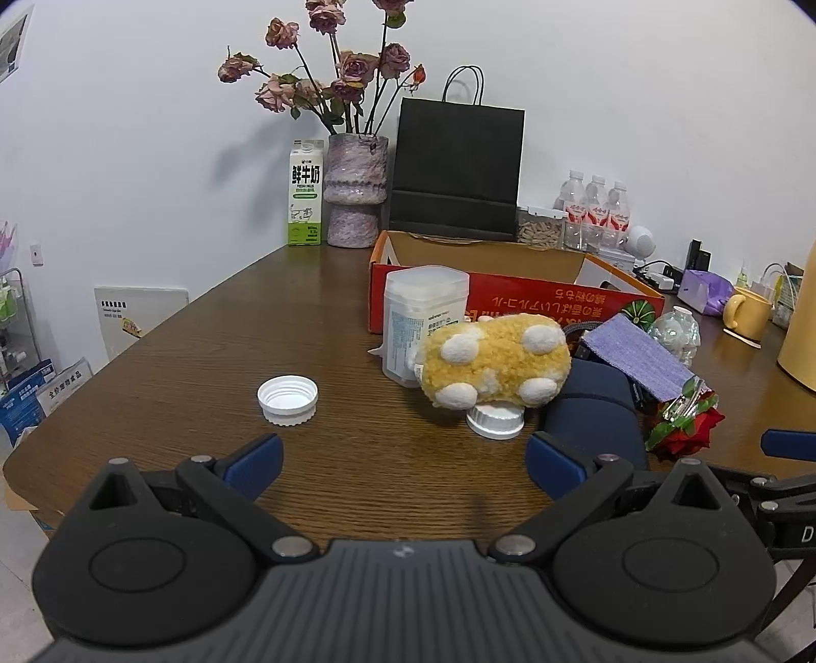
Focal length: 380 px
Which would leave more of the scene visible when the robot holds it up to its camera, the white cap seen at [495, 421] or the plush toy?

The white cap

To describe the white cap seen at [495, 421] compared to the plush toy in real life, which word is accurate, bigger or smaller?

Smaller

